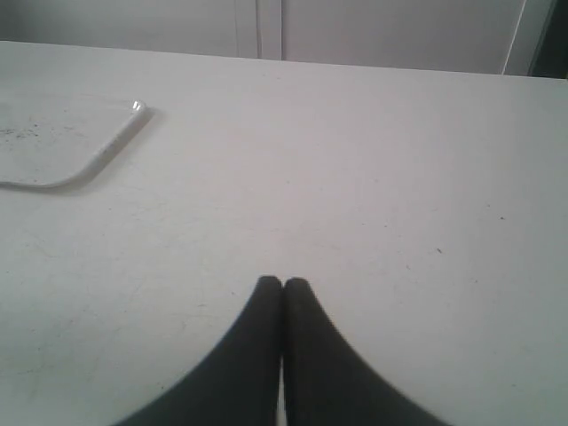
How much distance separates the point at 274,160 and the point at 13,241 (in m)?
0.248

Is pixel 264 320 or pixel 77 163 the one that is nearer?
pixel 264 320

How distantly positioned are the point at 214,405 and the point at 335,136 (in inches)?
18.15

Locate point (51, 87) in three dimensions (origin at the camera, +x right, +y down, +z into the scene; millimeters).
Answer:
(-323, -151, 619)

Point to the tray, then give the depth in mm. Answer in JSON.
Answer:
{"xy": [107, 152], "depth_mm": 474}

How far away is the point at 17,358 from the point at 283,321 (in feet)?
0.862

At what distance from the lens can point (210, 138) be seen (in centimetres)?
50.5

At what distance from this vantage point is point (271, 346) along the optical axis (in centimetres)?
8.3

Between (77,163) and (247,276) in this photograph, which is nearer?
(247,276)

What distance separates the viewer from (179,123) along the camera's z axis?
0.532 meters

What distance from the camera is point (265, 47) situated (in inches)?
44.86

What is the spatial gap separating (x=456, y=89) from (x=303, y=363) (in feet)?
1.999

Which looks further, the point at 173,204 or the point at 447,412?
the point at 173,204

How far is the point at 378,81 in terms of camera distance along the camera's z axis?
2.083ft

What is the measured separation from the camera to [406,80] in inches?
25.09

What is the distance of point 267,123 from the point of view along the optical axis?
1.744ft

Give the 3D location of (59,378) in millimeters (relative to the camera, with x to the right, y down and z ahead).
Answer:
(-136, 112, 269)

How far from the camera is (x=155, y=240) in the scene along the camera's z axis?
0.368m
